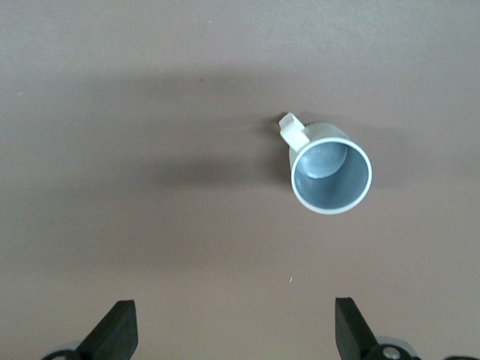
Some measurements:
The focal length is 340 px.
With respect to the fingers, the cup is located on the right.
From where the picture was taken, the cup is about forty-four centimetres away.
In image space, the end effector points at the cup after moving up.
